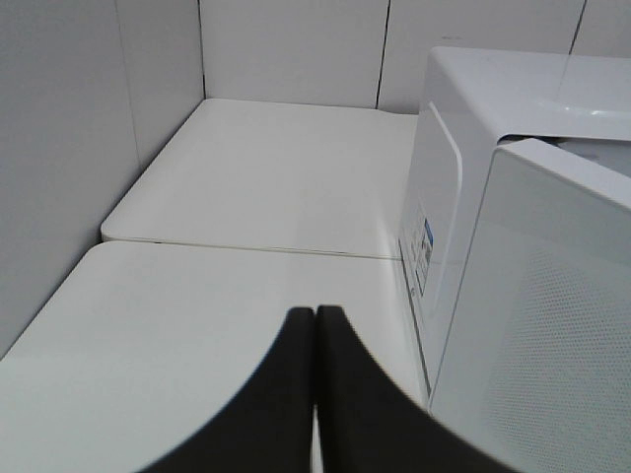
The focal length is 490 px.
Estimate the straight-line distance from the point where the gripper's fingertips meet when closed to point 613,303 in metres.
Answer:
0.174

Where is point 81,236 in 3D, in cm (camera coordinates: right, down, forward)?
(-27.9, 2.6, 58.9)

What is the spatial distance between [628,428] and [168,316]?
403 millimetres

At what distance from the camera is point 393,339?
18.57 inches

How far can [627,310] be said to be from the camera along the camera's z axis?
22.0 cm

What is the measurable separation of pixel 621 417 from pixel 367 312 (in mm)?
287

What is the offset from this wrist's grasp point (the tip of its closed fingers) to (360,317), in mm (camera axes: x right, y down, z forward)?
(48, 73, 377)

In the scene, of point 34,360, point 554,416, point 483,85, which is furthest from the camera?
point 34,360

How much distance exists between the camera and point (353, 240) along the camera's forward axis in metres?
0.616

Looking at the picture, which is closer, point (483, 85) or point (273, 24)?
point (483, 85)

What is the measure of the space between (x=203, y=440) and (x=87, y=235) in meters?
0.598

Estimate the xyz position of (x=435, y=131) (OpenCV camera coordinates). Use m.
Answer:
(0.110, -0.076, 0.442)

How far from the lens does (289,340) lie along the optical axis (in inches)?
3.86

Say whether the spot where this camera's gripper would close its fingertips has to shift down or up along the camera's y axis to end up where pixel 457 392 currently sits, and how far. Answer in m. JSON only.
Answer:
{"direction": "down", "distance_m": 0.096}

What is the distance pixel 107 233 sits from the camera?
2.084 ft

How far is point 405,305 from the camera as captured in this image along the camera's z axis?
51.2cm

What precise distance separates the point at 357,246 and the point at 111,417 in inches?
12.80

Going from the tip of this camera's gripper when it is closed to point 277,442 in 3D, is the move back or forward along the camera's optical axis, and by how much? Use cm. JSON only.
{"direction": "back", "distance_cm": 5.6}

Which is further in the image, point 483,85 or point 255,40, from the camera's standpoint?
point 255,40

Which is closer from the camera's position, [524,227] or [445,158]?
[524,227]

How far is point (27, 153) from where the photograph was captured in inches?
18.65

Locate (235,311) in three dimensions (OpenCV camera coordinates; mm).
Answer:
(-82, 101, 506)

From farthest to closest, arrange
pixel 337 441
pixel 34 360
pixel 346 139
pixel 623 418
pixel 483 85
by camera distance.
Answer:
pixel 346 139
pixel 34 360
pixel 483 85
pixel 623 418
pixel 337 441

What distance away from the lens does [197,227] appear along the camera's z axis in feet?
2.121

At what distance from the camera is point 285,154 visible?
0.843 m

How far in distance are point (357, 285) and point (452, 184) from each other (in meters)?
0.204

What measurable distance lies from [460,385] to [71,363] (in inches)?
13.45
